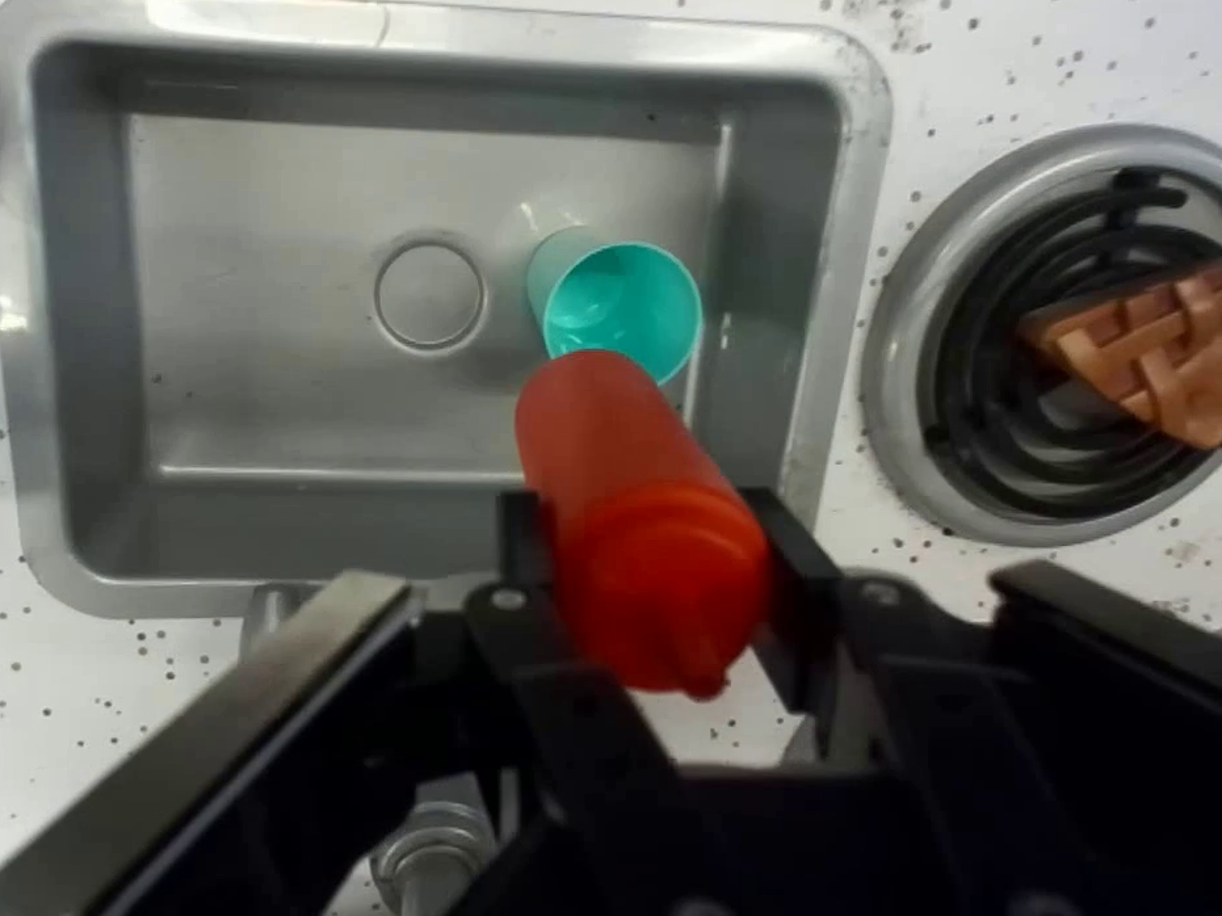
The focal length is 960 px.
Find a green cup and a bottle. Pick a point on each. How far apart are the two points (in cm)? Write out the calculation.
Green cup: at (617, 299), depth ≈ 30.0 cm
Bottle: at (635, 504), depth ≈ 14.2 cm
Offset in the image plane ≈ 5.7 cm
Depth offset = 30.0 − 14.2 = 15.8 cm
Straight-line distance = √(offset in the image plane² + depth offset²) = √(5.7² + 15.8²) = 16.8 cm
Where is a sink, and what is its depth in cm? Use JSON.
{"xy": [265, 327], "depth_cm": 34.2}
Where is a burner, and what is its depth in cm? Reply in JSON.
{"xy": [964, 352], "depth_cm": 27.3}
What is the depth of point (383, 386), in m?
0.35
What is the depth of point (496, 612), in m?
0.12
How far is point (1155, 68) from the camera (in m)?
0.27
